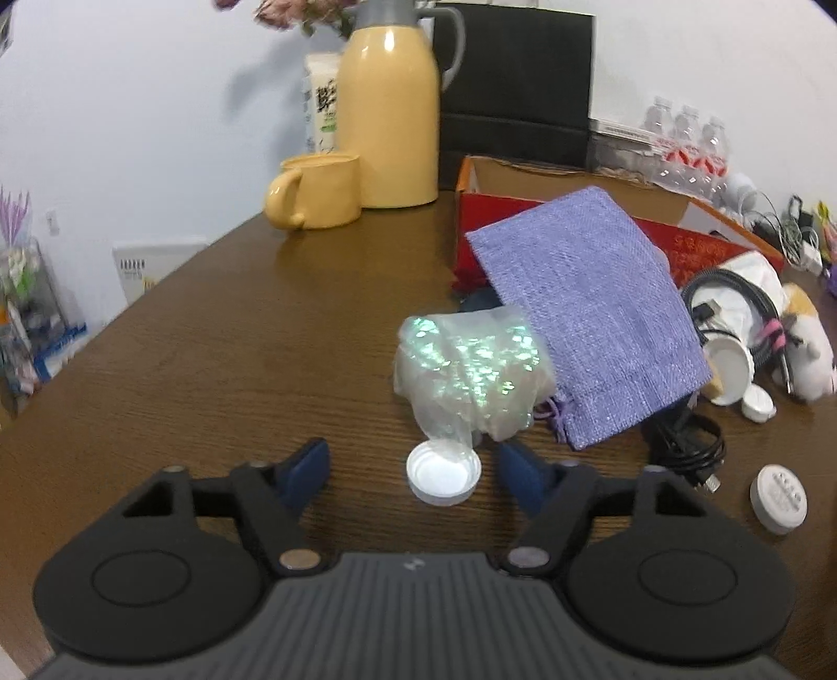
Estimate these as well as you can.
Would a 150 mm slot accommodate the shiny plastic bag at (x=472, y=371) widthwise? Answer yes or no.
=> Yes
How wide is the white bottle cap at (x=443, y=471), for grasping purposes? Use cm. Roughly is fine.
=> About 3 cm
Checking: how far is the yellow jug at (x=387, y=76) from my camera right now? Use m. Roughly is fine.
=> About 0.38 m
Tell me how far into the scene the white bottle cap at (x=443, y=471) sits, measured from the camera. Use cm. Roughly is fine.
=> About 15 cm
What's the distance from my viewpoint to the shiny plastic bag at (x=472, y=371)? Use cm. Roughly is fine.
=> About 15 cm
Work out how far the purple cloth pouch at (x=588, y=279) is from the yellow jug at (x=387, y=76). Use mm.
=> About 368 mm
